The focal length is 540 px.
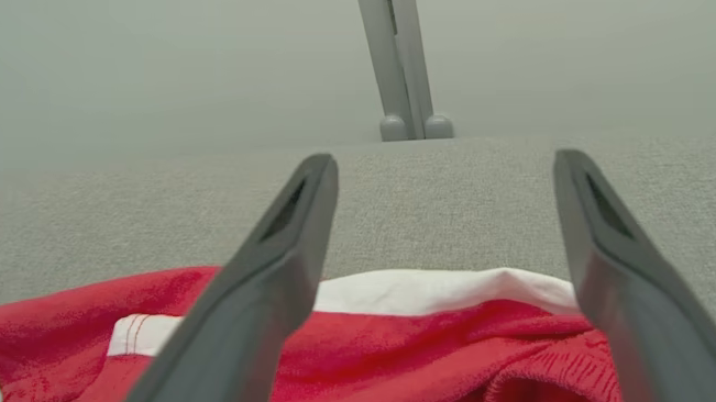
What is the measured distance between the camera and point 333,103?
791mm

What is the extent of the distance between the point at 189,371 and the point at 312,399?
0.572ft

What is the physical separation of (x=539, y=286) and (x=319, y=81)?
24.17 inches

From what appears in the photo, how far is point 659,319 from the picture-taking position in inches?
2.84

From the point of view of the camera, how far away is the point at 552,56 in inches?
25.87

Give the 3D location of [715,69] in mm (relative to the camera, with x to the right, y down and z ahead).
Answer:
(447, -161, 615)

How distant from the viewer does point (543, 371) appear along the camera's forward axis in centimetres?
18.7

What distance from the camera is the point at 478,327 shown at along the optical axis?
226 mm

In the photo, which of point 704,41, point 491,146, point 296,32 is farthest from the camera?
point 296,32

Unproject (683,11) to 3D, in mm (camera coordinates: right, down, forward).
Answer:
(389, -224, 583)

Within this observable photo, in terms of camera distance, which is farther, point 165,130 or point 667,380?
point 165,130

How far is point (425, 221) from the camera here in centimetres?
35.7

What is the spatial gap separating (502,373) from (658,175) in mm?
222

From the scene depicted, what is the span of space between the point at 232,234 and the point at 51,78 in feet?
2.181

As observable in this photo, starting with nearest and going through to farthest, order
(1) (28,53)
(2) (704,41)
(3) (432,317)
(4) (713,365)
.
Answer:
(4) (713,365) < (3) (432,317) < (2) (704,41) < (1) (28,53)

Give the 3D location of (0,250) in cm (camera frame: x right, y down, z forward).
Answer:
(-26.8, 3.6, 44.8)

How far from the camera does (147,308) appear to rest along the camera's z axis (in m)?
0.306

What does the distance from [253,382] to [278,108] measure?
2.516 ft

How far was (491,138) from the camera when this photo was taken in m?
0.437

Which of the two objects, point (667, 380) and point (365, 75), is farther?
point (365, 75)

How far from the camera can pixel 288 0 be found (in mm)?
714

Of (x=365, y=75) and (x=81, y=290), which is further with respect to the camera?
(x=365, y=75)

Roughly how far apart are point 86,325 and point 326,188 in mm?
251
